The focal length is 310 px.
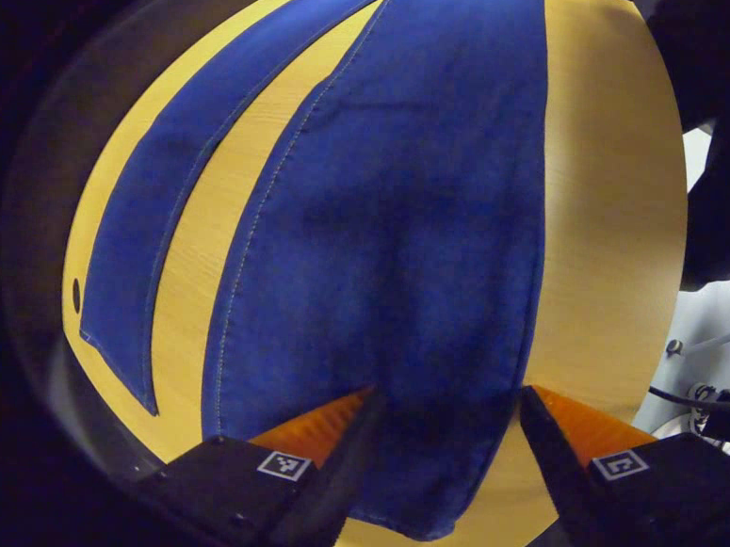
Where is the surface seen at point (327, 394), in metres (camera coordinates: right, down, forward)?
(-0.023, 0.070, 0.146)

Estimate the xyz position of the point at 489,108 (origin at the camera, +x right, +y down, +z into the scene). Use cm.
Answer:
(6.4, -10.8, 13.7)

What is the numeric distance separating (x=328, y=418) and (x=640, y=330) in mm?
157

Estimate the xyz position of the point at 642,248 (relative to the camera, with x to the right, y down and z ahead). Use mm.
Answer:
(139, -14, 105)

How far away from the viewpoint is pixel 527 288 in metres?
0.12

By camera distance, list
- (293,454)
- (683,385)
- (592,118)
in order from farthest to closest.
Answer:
(683,385)
(592,118)
(293,454)

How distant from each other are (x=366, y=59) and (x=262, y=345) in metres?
0.22

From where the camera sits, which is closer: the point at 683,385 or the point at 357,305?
the point at 357,305

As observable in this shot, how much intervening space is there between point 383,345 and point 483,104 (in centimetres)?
16.0

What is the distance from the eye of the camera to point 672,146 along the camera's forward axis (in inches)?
3.82

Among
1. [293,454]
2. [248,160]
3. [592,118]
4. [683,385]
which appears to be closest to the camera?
[293,454]

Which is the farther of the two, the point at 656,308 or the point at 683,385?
the point at 683,385

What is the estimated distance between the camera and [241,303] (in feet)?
0.55

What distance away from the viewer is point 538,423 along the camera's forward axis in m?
0.09

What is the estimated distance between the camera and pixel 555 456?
74 mm

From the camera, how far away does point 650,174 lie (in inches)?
4.09

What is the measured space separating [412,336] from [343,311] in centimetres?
3.7

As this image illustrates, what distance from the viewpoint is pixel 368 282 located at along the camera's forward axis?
5.78 inches

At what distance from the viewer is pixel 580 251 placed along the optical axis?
11.7cm

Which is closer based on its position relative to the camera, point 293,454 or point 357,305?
point 293,454

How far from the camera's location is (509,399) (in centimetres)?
12.0

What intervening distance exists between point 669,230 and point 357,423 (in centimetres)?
19.3

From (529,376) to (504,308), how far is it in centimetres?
4.1
